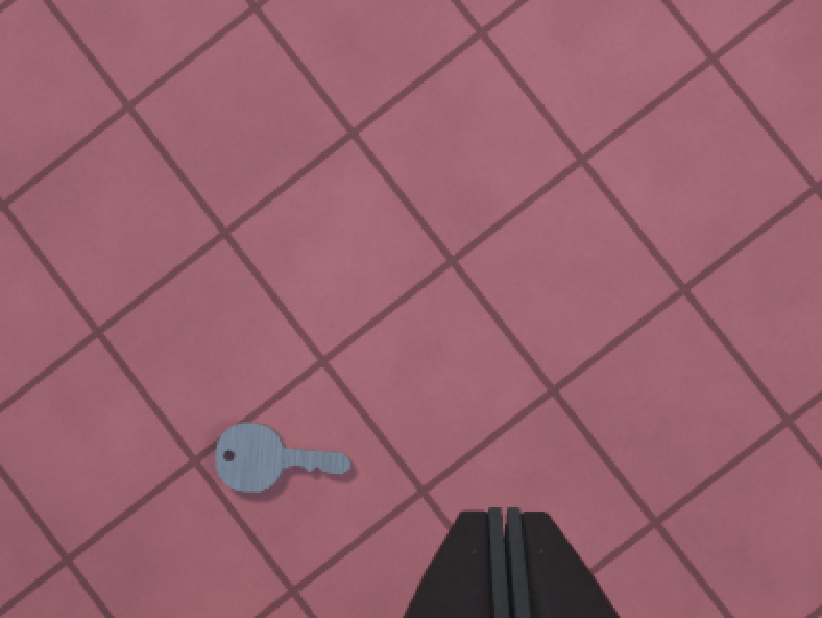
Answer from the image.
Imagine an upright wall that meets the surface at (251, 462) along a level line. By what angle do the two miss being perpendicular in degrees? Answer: 0
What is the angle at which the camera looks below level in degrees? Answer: 83
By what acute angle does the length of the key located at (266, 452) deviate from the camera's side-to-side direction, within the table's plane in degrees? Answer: 4
